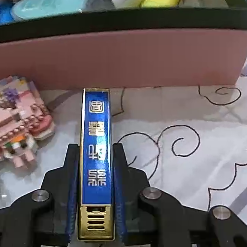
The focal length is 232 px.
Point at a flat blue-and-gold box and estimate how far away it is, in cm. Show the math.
Position in the image: (95, 158)
Edge pixels: (80, 165), (111, 164)
Span in pixels = sqrt((111 - 80)^2 + (165 - 164)^2) = 31 px
Physical span: about 1.4 cm
Distance from the camera = focal length * physical span / span in pixels = 232 * 1.4 / 31 = 10.5 cm
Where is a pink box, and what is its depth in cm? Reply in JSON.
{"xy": [82, 61], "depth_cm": 13.9}
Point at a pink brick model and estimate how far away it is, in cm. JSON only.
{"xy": [11, 125], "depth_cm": 12.8}
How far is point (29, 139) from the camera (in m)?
0.13
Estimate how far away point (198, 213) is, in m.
0.07
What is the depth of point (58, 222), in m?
0.07
